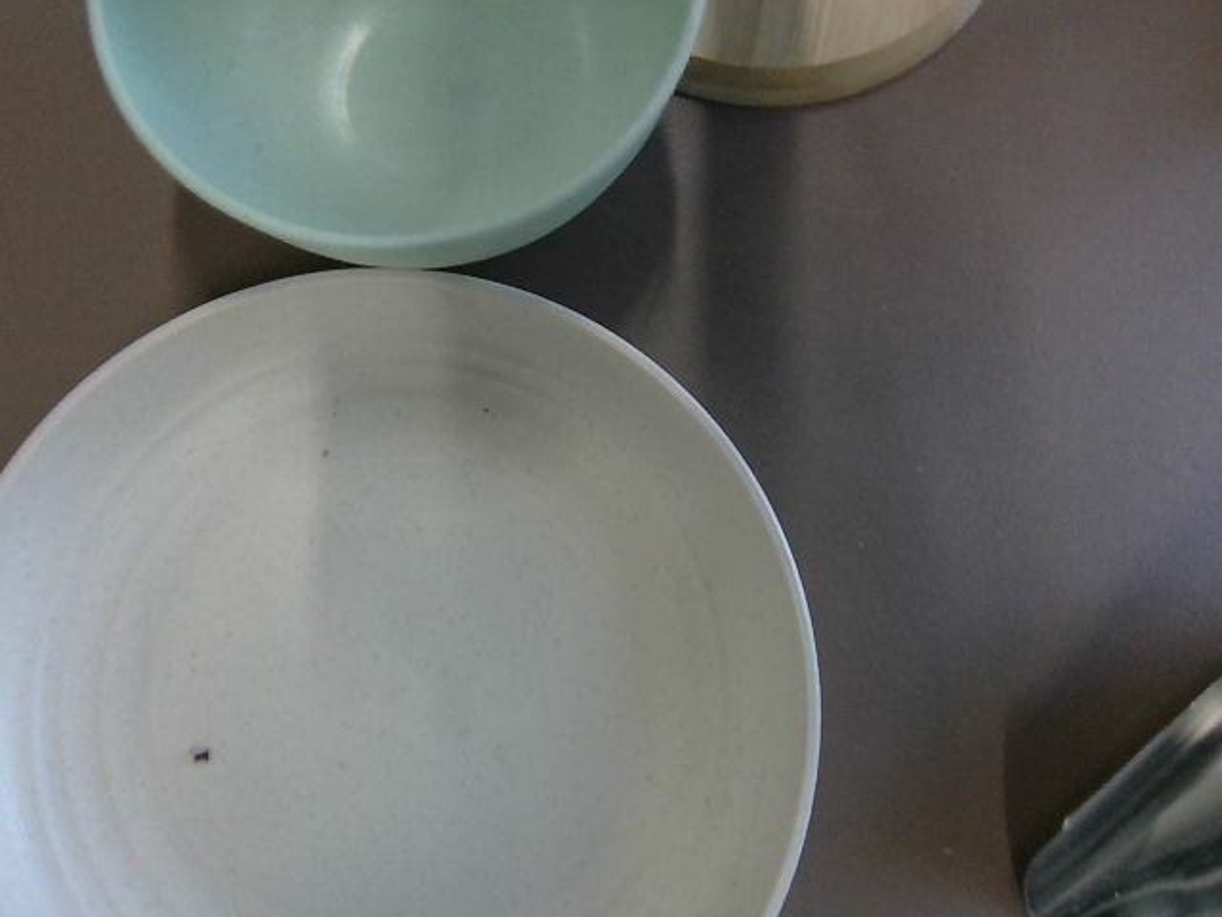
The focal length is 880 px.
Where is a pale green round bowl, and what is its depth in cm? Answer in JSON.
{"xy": [375, 132], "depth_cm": 24.0}
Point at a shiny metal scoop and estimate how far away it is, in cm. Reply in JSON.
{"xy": [1138, 851], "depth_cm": 21.1}
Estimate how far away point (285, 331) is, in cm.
22.3
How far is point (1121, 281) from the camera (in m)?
0.24
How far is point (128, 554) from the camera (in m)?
0.23
